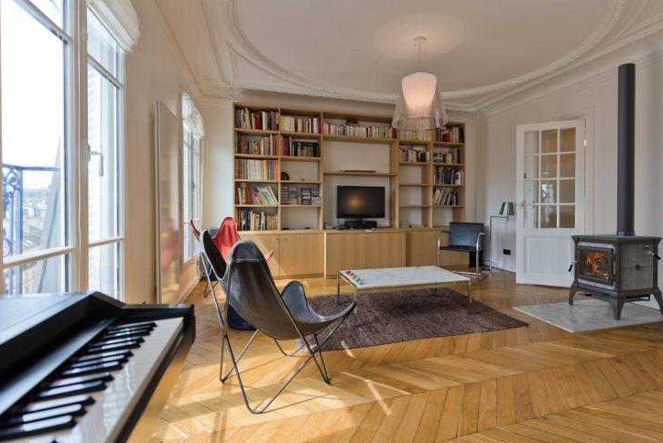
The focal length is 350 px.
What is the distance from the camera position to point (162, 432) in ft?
5.36

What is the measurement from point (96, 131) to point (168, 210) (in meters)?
1.06

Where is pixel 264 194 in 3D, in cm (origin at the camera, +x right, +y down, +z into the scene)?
(-94, -40, 502)

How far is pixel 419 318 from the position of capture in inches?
123

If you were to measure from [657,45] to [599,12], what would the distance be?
1.09 meters

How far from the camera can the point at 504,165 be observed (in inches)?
207

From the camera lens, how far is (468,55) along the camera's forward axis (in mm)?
3469

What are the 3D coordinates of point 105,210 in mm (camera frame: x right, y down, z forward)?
(-1297, -66, 2093)

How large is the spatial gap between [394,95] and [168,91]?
2.90 metres

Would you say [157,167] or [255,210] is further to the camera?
[255,210]

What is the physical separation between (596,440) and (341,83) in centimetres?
412

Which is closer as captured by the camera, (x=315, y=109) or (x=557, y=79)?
(x=557, y=79)

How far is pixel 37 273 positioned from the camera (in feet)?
4.82

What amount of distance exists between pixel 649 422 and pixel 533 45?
316cm

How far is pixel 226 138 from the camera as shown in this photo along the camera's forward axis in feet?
16.1

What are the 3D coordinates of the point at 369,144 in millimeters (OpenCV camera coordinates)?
(623, -1251, 5524)

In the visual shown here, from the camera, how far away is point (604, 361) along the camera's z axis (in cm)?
225

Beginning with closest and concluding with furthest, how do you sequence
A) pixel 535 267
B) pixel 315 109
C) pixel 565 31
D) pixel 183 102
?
pixel 565 31 → pixel 183 102 → pixel 535 267 → pixel 315 109

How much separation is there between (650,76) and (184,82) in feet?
15.7

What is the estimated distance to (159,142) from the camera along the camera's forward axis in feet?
8.69

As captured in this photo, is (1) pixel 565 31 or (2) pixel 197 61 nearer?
(1) pixel 565 31

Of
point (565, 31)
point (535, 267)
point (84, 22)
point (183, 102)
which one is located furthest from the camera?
point (535, 267)

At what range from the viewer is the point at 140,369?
0.73 meters
